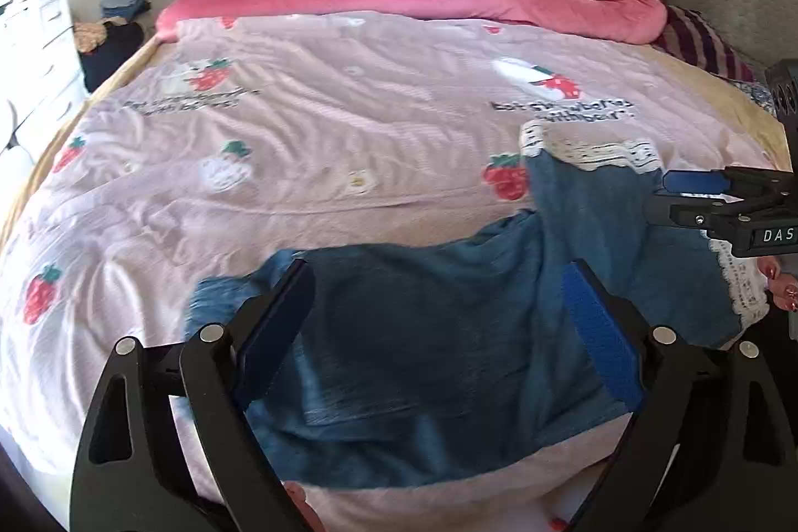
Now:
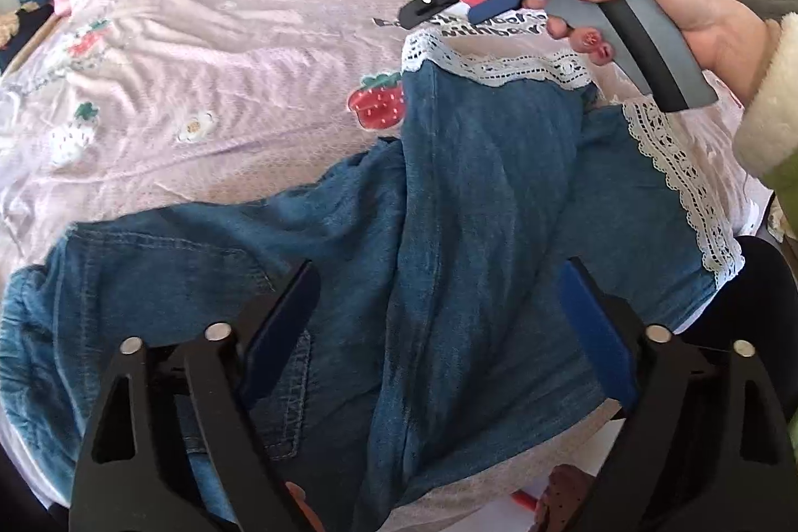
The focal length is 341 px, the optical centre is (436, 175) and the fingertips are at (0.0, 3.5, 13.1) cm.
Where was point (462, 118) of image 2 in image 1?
[574, 198]
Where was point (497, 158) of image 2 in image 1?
[599, 227]
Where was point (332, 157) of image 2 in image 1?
[481, 219]
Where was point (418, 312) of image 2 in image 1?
[550, 322]
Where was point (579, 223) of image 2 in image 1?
[647, 273]
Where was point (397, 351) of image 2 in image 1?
[541, 344]
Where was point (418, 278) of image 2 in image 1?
[551, 301]
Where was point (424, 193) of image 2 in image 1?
[556, 249]
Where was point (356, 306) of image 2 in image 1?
[511, 318]
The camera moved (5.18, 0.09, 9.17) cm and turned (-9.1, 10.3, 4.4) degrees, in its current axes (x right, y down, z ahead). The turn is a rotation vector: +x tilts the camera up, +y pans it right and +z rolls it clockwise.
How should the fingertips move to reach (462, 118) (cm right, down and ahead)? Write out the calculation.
Same point in image 1: (574, 198)
Lens distortion: too large to triangulate
Depth by eye ≈ 20.1 cm
Right of the camera = (x - centre x) · depth / focal length = (462 - 436) · 20.1 / 341 = 1.5 cm
Down from the camera = (y - centre y) · depth / focal length = (118 - 175) · 20.1 / 341 = -3.4 cm
Offset = (right, down, depth) - fingertips = (1.5, -3.4, 20.1) - (0.0, 3.5, 13.1) = (1.5, -6.9, 7.0) cm
Would the fingertips close on that exact spot? no
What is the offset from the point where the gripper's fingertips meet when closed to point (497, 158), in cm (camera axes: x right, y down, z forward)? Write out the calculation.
Same point in image 1: (599, 227)
Lens distortion: too large to triangulate
Depth by eye ≈ 19.3 cm
Right of the camera = (x - centre x) · depth / focal length = (497 - 436) · 19.3 / 341 = 3.5 cm
Down from the camera = (y - centre y) · depth / focal length = (158 - 175) · 19.3 / 341 = -1.0 cm
Offset = (right, down, depth) - fingertips = (3.5, -1.0, 19.3) - (0.0, 3.5, 13.1) = (3.5, -4.5, 6.2) cm
Would the fingertips close on that exact spot? no
